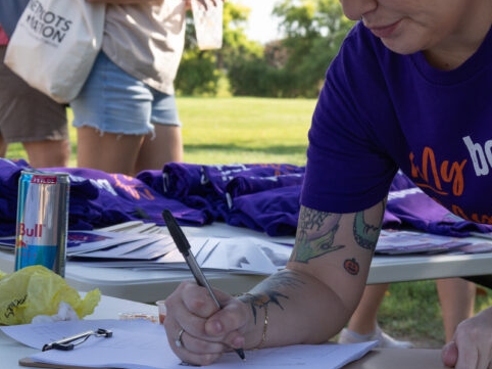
Distance, the yellow plastic bag located at (x=22, y=295) to the red bull can located at (x=42, y=220) (metres)? Answer: Just about 0.19m.
Report the depth value at the red bull can. I need it in metres. Answer: It's 2.10m away.
What is the true length of the red bull can, not its size in pixels (metres)? Answer: Maybe 0.13m.
